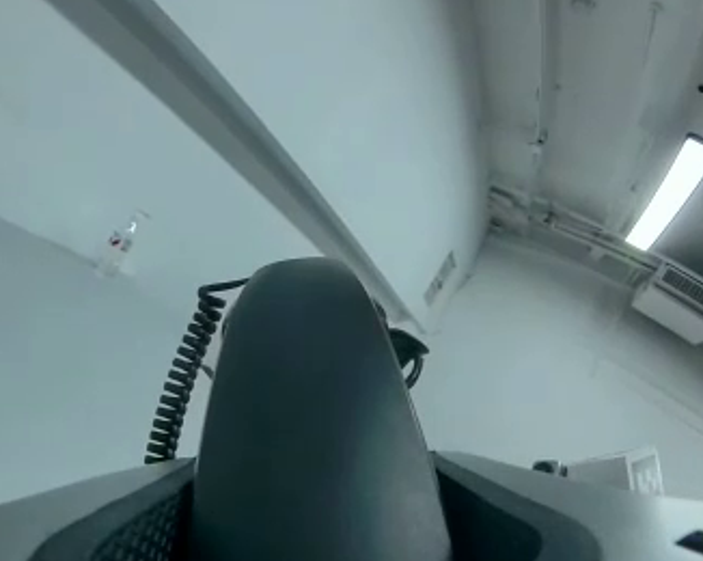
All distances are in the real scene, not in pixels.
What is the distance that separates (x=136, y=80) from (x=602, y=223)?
3643 millimetres

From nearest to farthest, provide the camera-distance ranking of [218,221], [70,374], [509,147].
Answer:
[70,374]
[218,221]
[509,147]

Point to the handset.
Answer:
[315, 460]

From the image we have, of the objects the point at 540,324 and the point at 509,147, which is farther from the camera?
the point at 540,324

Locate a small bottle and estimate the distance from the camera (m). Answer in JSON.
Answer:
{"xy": [117, 242], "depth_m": 0.818}

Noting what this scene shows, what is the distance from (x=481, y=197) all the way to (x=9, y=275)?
11.332ft

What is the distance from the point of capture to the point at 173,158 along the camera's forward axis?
96.6 cm

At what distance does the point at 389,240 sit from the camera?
2.069 m

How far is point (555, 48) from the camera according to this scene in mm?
1734

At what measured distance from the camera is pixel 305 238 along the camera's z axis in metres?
1.678

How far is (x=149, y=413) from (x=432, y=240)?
245.5 centimetres

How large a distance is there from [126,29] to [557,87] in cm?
262.0

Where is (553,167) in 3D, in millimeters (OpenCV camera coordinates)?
(1839, -1029, 2710)

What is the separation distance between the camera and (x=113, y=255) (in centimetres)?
81.5

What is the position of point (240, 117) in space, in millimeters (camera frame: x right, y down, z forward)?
(-384, -591, 1059)

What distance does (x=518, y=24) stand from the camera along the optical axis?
5.243ft

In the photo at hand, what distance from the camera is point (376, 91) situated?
138.0 centimetres

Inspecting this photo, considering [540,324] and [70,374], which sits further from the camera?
[540,324]

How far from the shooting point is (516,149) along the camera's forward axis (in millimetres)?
2581
